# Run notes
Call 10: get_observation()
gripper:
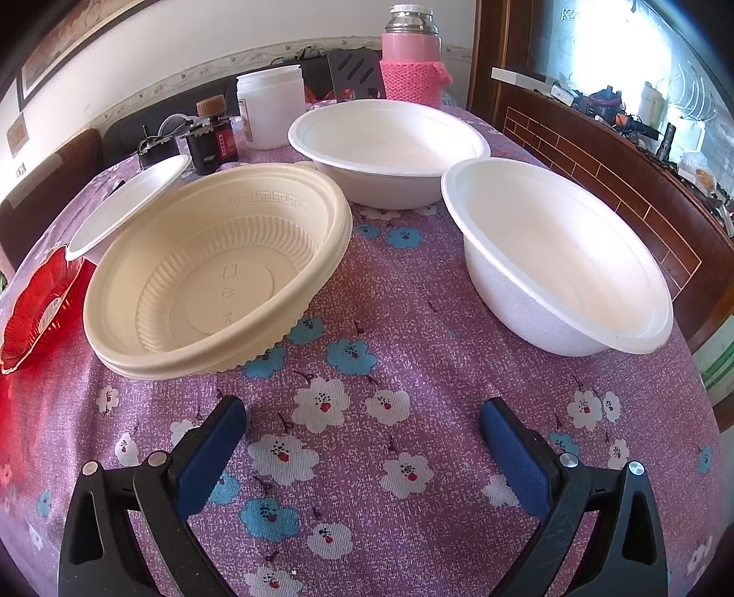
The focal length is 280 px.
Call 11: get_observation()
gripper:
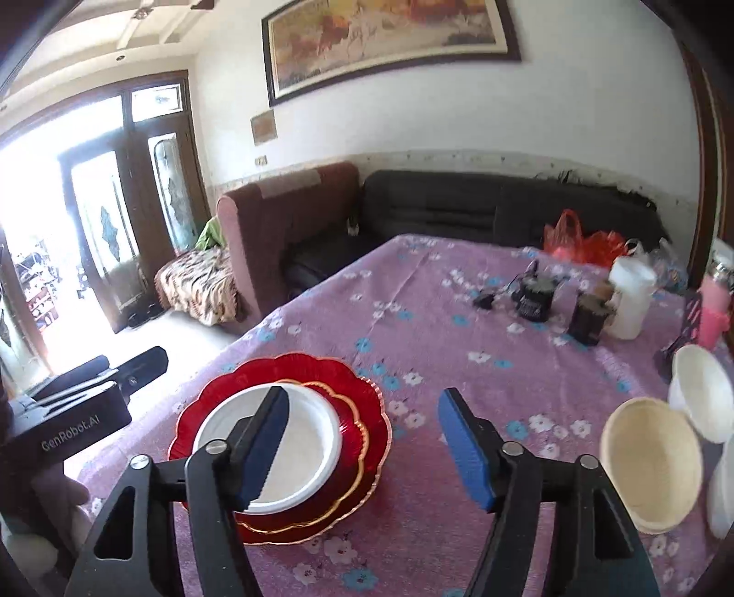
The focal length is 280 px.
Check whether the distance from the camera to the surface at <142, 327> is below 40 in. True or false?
False
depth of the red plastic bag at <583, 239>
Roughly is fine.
Looking through the camera, the red plastic bag at <583, 239> is about 33 in away.
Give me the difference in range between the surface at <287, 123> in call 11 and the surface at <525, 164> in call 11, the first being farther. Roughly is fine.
The depth gap between the surface at <525, 164> in call 11 and the farther surface at <287, 123> in call 11 is 25 in.
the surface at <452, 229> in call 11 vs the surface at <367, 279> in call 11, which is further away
Seen from the camera, of the surface at <452, 229> in call 11 and the surface at <367, 279> in call 11 the further one is the surface at <452, 229> in call 11.
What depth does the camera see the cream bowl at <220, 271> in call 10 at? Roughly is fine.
The z-distance from the camera to the cream bowl at <220, 271> in call 10 is 6 in.
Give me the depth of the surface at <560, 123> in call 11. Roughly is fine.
Seen from the camera, the surface at <560, 123> in call 11 lies at a depth of 39 in.
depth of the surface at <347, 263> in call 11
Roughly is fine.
The camera is separated from the surface at <347, 263> in call 11 by 57 in.
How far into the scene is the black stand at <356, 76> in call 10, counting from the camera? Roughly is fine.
The camera sees the black stand at <356, 76> in call 10 at a depth of 9 in.
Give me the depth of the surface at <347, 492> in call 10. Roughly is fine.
The depth of the surface at <347, 492> in call 10 is 4 in.
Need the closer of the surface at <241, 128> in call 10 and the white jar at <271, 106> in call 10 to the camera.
Looking at the surface at <241, 128> in call 10 and the white jar at <271, 106> in call 10, what sits nearer the lens is the white jar at <271, 106> in call 10.
